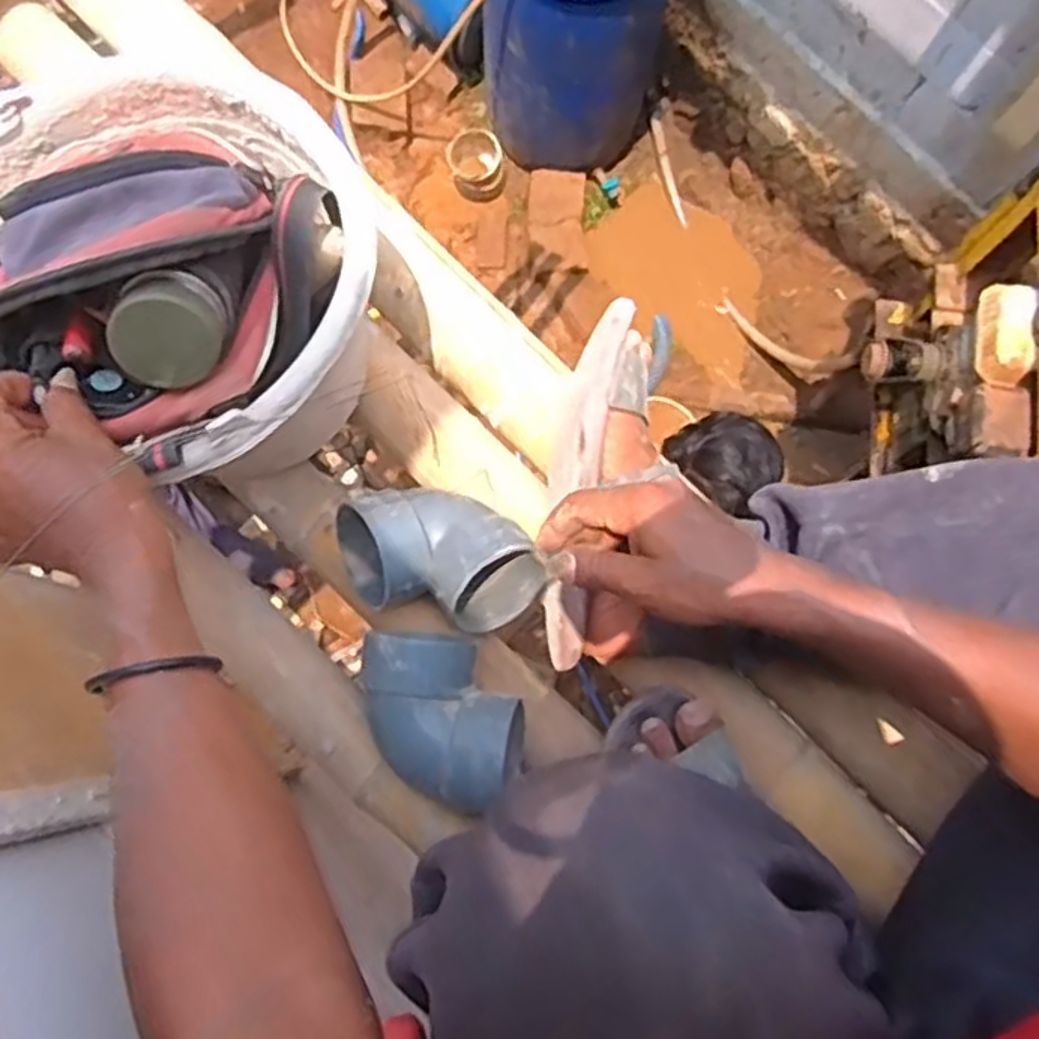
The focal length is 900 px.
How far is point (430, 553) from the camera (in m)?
0.613
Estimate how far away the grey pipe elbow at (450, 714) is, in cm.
61.9
